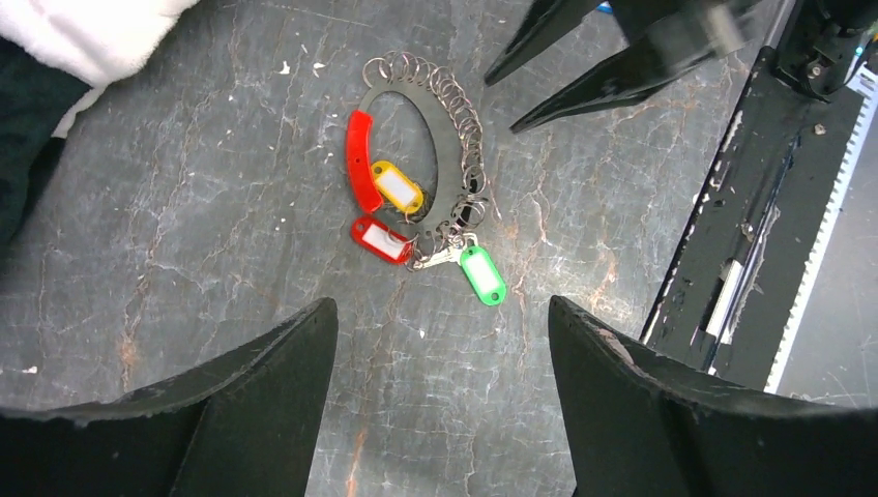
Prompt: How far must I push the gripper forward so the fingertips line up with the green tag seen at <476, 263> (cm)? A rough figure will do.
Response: Still 13 cm.

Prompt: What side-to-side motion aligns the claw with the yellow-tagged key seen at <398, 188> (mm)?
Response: Looks like 33 mm to the left.

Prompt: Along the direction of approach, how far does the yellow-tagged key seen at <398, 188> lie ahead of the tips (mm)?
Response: The yellow-tagged key seen at <398, 188>: 170 mm.

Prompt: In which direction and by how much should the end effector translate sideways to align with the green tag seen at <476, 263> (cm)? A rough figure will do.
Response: Should be 3 cm to the right.

